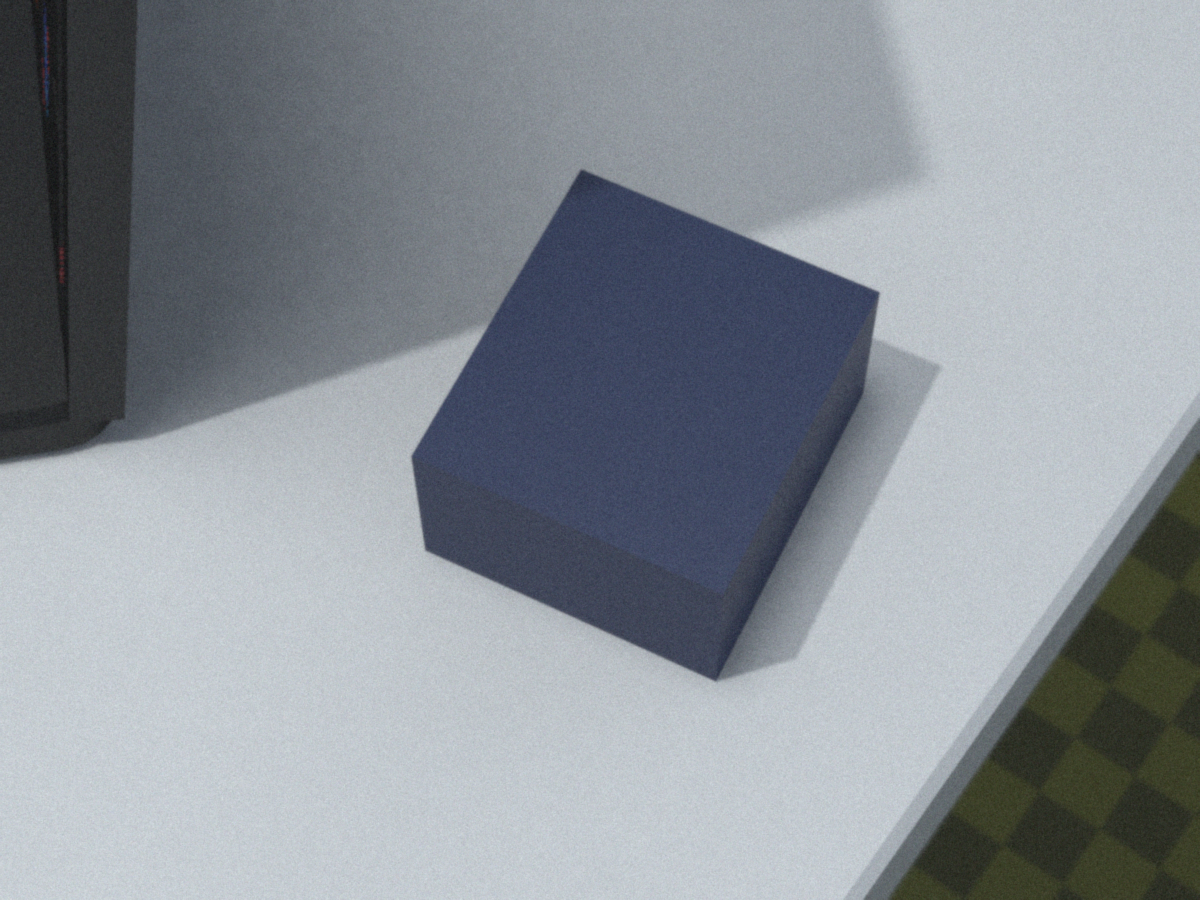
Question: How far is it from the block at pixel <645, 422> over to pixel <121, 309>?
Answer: 7.3 cm

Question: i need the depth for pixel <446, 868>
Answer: 37.1 cm

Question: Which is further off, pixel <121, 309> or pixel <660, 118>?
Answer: Pixel <660, 118>

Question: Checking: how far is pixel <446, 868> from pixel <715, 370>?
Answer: 7.8 cm

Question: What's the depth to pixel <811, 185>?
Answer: 42.2 cm

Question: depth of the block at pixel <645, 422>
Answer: 36.9 cm

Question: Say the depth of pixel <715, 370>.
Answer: 37.3 cm

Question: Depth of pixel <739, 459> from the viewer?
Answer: 36.6 cm

